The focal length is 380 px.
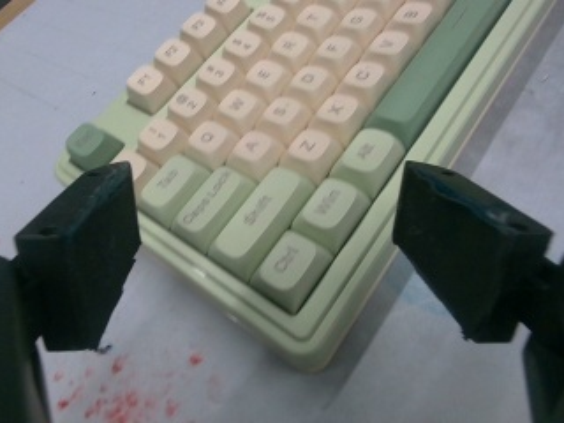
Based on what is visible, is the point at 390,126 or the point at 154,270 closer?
the point at 390,126

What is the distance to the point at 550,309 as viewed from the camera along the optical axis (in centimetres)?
7.2

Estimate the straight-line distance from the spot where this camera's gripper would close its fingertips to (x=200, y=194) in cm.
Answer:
3.8

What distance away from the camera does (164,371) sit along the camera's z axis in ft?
0.449

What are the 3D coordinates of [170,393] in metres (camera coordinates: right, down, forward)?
(-0.040, 0.065, 0.132)

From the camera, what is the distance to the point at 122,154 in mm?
149

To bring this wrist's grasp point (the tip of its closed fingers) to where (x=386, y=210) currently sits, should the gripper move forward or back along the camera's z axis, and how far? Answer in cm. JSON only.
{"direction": "forward", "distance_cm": 2.1}

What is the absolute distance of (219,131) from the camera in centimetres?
14.9

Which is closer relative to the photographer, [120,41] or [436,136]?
[436,136]

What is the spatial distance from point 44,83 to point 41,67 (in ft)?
0.075

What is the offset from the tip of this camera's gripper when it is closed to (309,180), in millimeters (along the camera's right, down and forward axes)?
(14, -6, 27)

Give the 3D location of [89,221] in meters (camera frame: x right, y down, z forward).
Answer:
(-0.041, 0.002, 0.077)

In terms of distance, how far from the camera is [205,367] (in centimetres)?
13.5

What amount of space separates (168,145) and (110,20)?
0.638 ft

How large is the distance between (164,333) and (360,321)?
0.073 m

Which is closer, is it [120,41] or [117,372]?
[117,372]

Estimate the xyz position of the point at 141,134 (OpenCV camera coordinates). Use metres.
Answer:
(-0.057, -0.031, 0.151)

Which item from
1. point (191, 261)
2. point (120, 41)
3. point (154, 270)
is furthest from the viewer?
point (120, 41)

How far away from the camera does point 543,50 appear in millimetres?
175

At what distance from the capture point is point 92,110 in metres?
0.226

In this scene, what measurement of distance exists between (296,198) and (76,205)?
71mm

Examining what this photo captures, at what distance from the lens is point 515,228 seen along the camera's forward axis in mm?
76

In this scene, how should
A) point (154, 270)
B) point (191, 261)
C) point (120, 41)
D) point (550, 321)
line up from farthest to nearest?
point (120, 41) > point (154, 270) > point (191, 261) > point (550, 321)

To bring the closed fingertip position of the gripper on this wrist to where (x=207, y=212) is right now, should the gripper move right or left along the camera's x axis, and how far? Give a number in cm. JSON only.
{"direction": "left", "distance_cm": 2.1}

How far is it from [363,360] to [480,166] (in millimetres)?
86

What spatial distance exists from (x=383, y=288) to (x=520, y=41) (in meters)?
0.113

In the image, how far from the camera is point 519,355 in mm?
120
